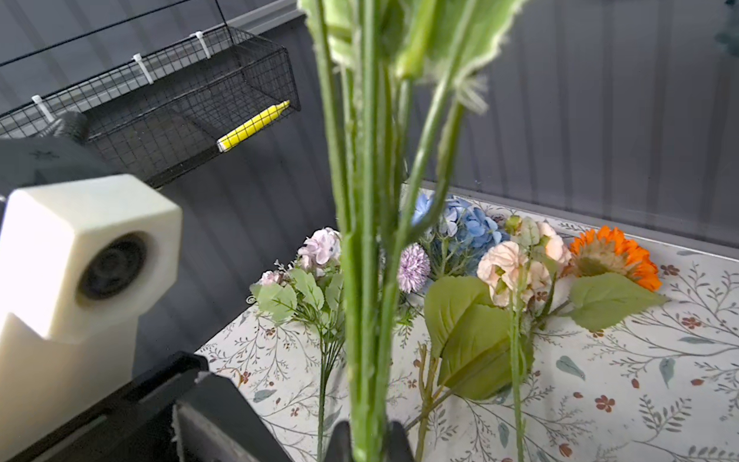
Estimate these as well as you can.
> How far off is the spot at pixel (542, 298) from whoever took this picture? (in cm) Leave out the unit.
47.8
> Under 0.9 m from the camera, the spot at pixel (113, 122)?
yes
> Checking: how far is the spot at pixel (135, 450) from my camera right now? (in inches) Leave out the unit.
5.0
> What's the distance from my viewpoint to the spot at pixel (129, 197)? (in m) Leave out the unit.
0.102
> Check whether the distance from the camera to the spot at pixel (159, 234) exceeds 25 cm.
no
